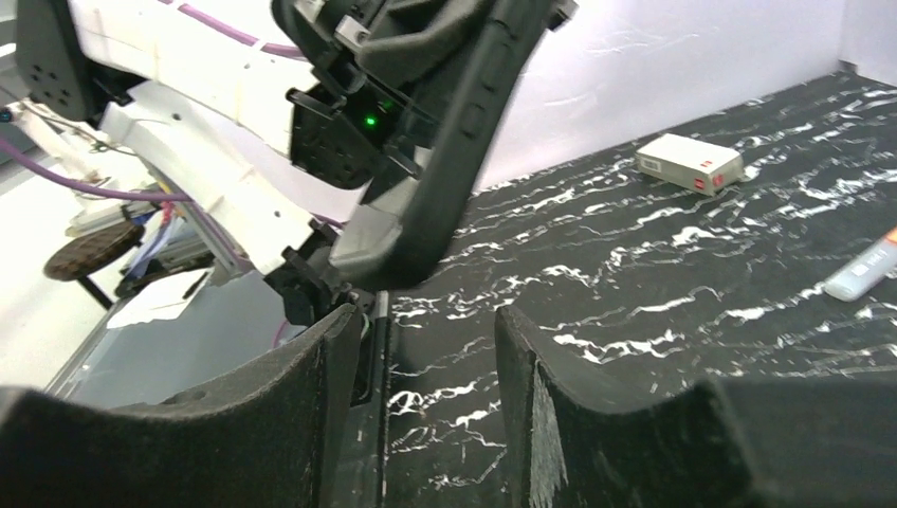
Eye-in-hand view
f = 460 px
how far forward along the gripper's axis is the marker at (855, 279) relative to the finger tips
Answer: The marker at (855, 279) lies ahead of the gripper tips, along the gripper axis, by 0.14 metres.
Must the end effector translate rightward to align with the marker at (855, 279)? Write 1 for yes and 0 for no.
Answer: 1
